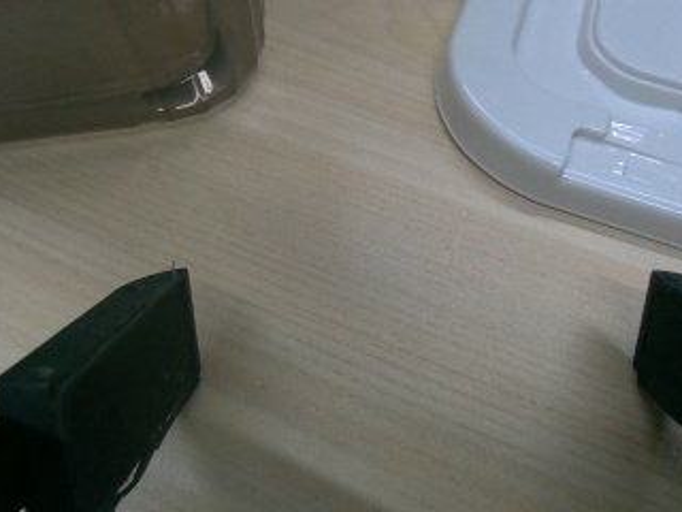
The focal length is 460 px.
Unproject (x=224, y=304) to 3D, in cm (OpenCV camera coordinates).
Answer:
(-2.6, 1.1, 10.6)

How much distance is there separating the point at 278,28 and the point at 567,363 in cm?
12.8

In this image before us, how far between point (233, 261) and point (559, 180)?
0.079 m

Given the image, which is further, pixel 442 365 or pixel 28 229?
pixel 28 229

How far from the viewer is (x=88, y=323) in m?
0.064

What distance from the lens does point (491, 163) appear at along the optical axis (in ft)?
0.379

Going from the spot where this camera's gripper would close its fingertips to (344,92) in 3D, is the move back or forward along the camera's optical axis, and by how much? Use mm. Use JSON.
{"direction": "forward", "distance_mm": 22}

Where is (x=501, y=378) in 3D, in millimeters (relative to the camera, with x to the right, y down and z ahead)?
(34, 26, 94)

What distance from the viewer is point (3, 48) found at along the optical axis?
4.28 inches

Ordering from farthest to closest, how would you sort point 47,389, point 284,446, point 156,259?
point 156,259
point 284,446
point 47,389

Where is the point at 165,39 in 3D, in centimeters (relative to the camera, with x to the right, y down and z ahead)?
(-4.1, -5.1, 11.2)

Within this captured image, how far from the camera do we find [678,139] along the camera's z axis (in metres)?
0.107

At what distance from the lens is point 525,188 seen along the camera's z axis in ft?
0.369

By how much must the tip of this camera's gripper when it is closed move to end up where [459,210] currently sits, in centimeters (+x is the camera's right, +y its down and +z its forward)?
(1.2, -1.8, 0.2)

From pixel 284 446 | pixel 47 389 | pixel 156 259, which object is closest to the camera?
pixel 47 389

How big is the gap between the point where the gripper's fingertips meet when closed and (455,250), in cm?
1.3

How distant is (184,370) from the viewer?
7.7 centimetres

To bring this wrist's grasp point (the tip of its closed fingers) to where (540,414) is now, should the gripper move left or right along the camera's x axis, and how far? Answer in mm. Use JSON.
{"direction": "right", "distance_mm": 23}

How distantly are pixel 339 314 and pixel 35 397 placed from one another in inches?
2.41

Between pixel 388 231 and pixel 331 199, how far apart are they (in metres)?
0.017

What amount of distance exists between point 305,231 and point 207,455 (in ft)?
0.173

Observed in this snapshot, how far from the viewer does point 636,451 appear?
86 millimetres

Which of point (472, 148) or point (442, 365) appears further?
point (472, 148)

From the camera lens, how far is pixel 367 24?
0.481 feet

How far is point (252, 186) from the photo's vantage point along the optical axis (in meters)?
0.121

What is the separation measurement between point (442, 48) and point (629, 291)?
0.089 meters

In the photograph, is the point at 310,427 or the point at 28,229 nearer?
the point at 310,427
